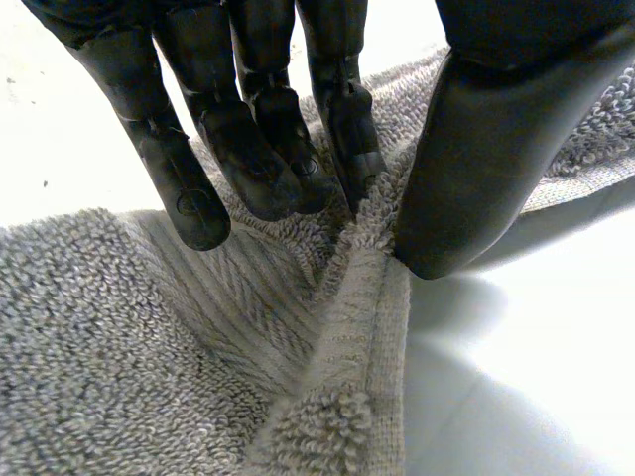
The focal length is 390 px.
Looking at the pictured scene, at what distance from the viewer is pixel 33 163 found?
47.2 cm

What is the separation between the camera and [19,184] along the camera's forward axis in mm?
468

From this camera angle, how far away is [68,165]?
493 millimetres

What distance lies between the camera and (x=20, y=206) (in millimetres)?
471

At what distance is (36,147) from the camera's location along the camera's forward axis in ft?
1.548

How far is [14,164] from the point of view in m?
0.463

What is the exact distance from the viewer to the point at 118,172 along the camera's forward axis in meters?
0.526

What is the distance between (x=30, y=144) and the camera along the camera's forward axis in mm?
468
